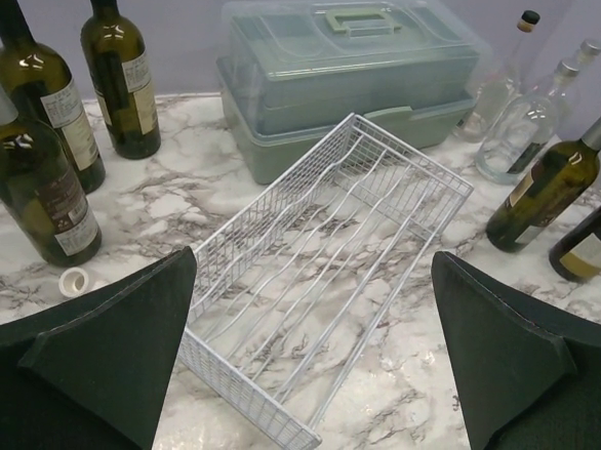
> Is the gold-capped wine bottle at x=42, y=194 to the gripper's left or to its right? Answer in JSON.
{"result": "left"}
> How far off is the gold-capped wine bottle at x=42, y=194 from whoever took this picture, in cm? Answer in JSON.
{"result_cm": 40.8}
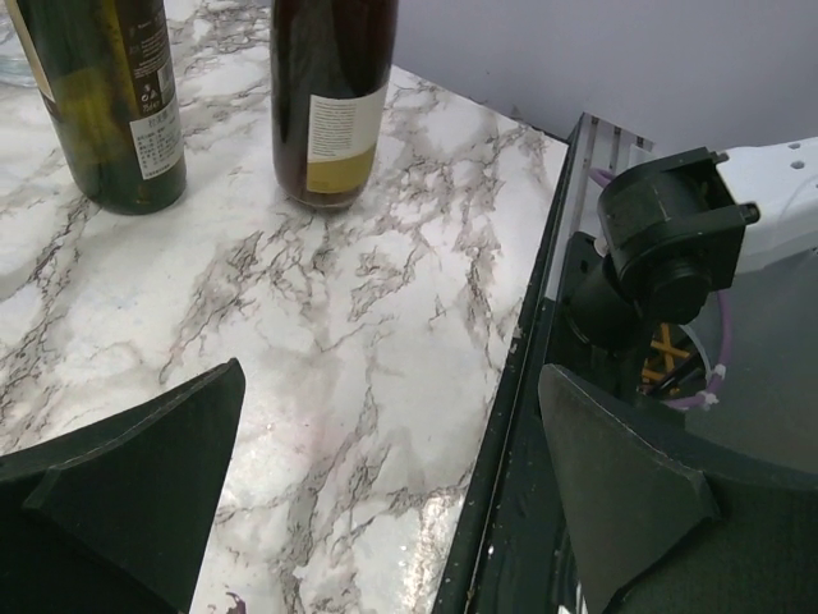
> Is the gold-capped wine bottle at x=97, y=54 to the gripper's left or to its right? Answer in JSON.
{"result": "left"}
> How far off is the gold-capped wine bottle at x=97, y=54 from whoever took this picture, in cm? Answer in JSON.
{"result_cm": 25.9}
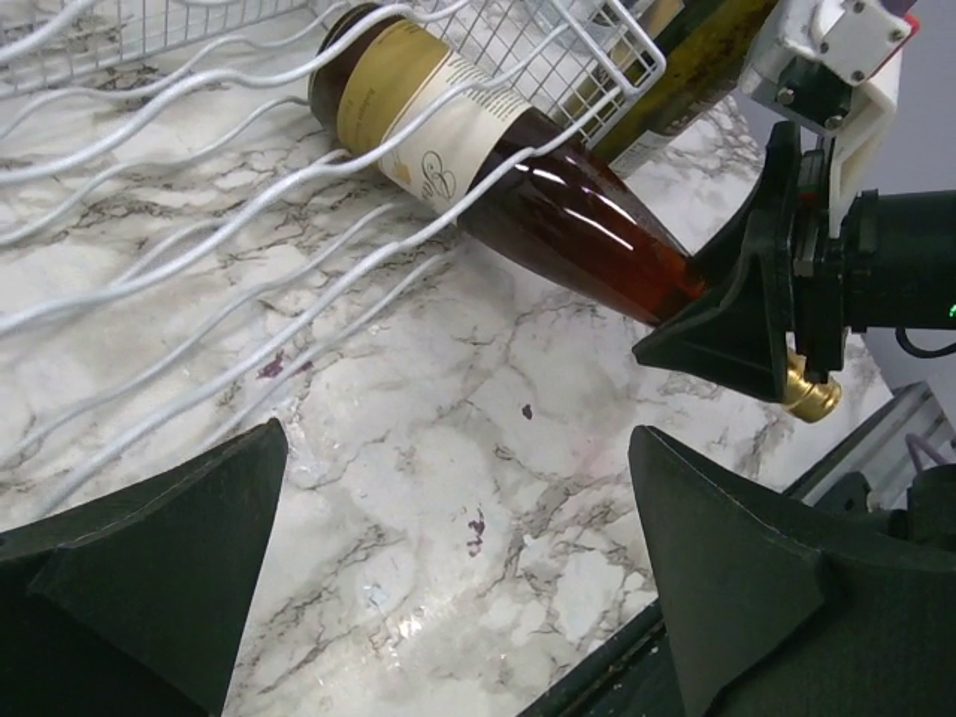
> Is the wine bottle at x=559, y=215 to the gripper's left or to its right? Answer in JSON.
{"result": "right"}
> How far off is the wine bottle at x=559, y=215 from whoever took this picture, in cm? Answer in JSON.
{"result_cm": 29.3}
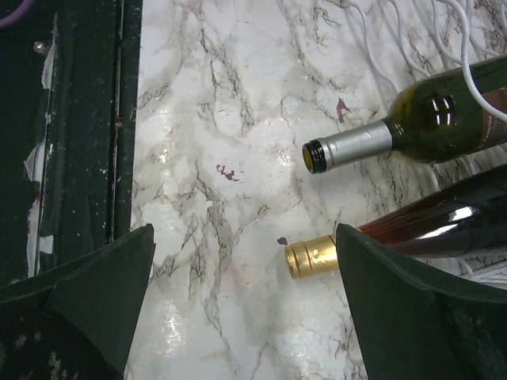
> Is the wine bottle at x=436, y=123 to the gripper's left or to its right? Answer in JSON.
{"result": "right"}
> How far off is the wine bottle at x=436, y=123 from whoever took this picture, in cm? Answer in JSON.
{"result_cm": 24.4}
